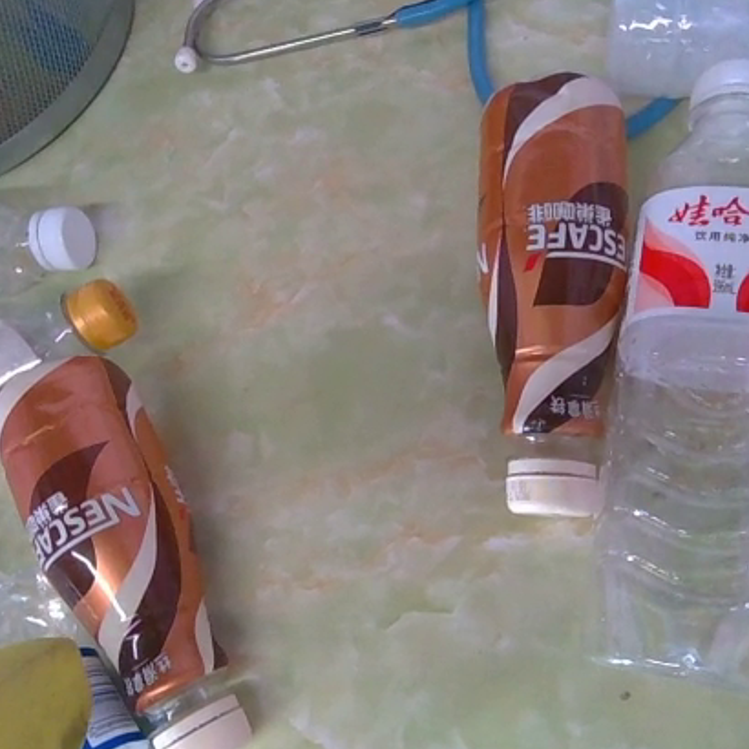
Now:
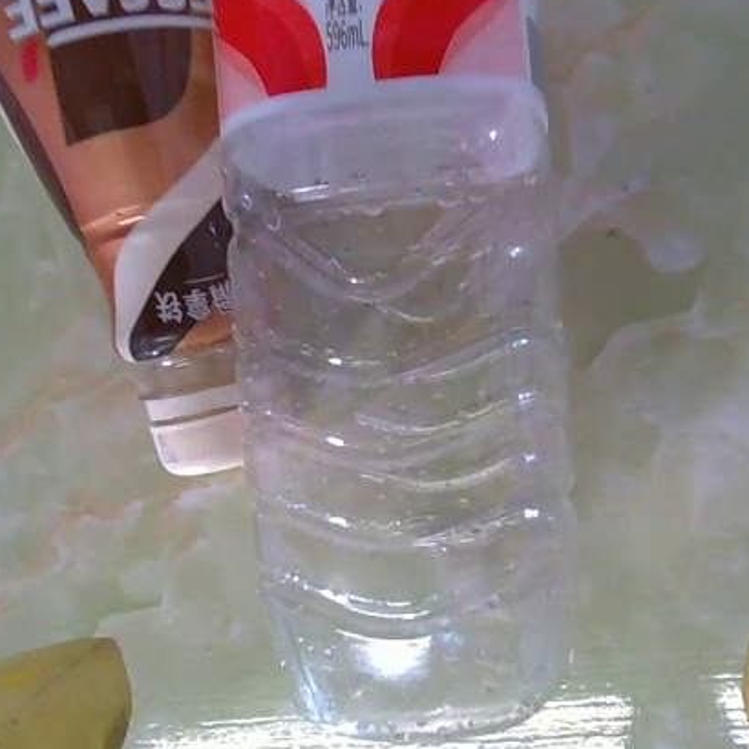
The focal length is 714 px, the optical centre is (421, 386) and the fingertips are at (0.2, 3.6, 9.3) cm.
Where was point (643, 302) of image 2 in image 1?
out of view
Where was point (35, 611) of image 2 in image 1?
[357, 595]
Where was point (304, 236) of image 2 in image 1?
[668, 377]
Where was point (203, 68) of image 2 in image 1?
[612, 287]
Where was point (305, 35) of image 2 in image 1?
[701, 282]
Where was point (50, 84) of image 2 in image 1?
[537, 275]
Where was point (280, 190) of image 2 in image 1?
[661, 352]
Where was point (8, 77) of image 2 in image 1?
[513, 266]
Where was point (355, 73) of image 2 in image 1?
[725, 305]
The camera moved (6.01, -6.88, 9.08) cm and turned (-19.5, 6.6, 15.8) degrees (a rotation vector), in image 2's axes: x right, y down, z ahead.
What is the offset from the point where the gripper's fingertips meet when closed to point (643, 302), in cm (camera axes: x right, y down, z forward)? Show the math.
Match in image 1: out of view, so can't triangulate
Depth ≈ 16.6 cm
Right of the camera = (x − centre x) × depth ÷ focal length = (643 − 421) × 16.6 ÷ 714 = 5.2 cm
Down from the camera = (y − centre y) × depth ÷ focal length = (302 − 386) × 16.6 ÷ 714 = -2.0 cm
From the fingertips = (right, down, depth) − fingertips = (5.2, -2.0, 16.6) − (0.2, 3.6, 9.3) = (5.0, -5.6, 7.3) cm
Between the fingers? no
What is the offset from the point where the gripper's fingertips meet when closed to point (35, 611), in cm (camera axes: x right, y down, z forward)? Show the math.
Match in image 1: (357, 595)
Lens distortion: small
Without the rotation = (357, 595) rotated by (19.5, -6.6, -15.8) degrees = (303, 370)
Shift in x = 303 − 35 = 268 px
Pixels from centre = 303 − 421 = -118 px
Depth = (focal length × move right − pixels from centre × move ahead) ÷ shift = (714 × 6.01 − (-118) × 9.08) ÷ 268 = (4291.14 − (-1071.44)) ÷ 268 = 5362.58 ÷ 268 = 20.0 cm
Right of the camera = (x − centre x) × depth ÷ focal length = (35 − 421) × 20.0 ÷ 714 = -10.8 cm
Down from the camera = (y − centre y) × depth ÷ focal length = (611 − 386) × 20.0 ÷ 714 = 6.3 cm
From the fingertips = (right, down, depth) − fingertips = (-10.8, 6.3, 20.0) − (0.2, 3.6, 9.3) = (-11.0, 2.7, 10.7) cm
Between the fingers? no
